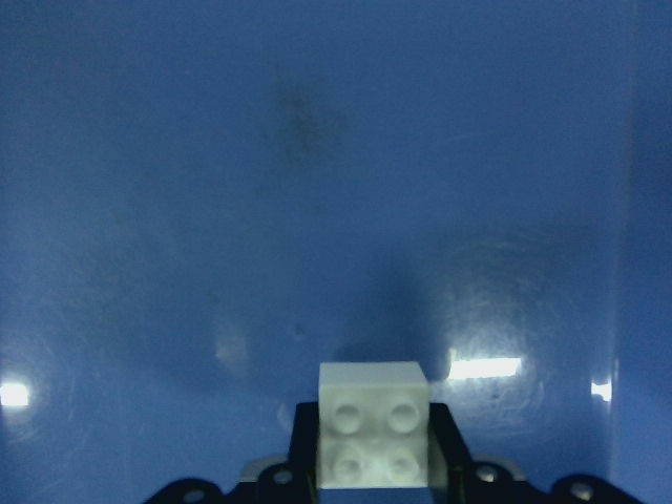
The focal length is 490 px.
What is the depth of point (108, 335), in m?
0.161
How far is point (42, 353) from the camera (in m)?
0.161
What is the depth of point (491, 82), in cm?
15.5
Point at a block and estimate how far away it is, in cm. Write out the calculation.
Location: (374, 403)
Edge pixels: (320, 425), (426, 425)
Size in the image = 426 − 320 = 106 px
Physical size ≈ 3.2 cm
Depth = focal length × physical size ÷ size in the image = 490 × 3.2 ÷ 106 = 14.8 cm
